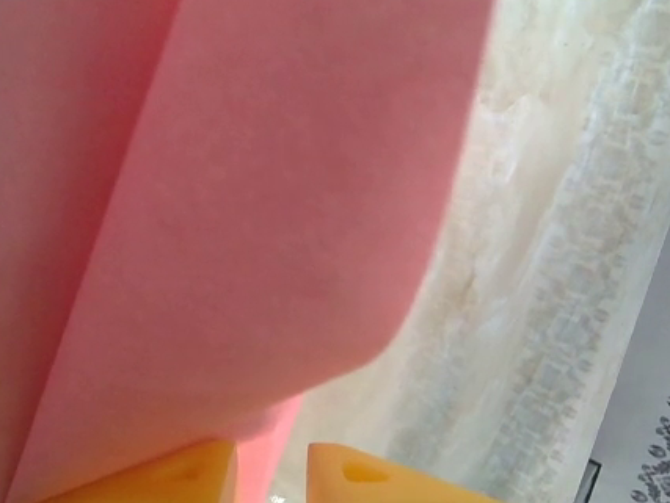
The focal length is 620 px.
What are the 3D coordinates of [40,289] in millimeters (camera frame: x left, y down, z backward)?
(30, 4, -60)

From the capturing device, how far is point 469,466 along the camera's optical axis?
229 mm

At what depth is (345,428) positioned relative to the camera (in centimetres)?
13.1

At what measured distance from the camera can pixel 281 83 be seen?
0.253 feet

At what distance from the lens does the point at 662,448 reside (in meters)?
0.64

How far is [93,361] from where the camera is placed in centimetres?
7.1

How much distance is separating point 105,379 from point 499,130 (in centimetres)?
10.7

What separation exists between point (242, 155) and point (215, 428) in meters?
0.04

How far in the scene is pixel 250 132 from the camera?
0.08 m

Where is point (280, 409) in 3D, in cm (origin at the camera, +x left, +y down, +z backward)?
(0.9, 2.5, -9.8)

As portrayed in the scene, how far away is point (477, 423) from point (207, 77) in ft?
0.59

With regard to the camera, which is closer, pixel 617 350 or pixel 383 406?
pixel 383 406

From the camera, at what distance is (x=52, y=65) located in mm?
54

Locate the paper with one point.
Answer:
(294, 148)

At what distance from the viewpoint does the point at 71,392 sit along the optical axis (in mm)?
70

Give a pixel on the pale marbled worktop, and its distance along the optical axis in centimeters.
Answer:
[560,257], 23.7 centimeters

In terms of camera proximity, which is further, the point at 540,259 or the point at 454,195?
the point at 540,259

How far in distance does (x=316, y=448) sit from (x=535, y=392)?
0.22m

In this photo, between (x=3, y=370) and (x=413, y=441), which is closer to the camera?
(x=3, y=370)
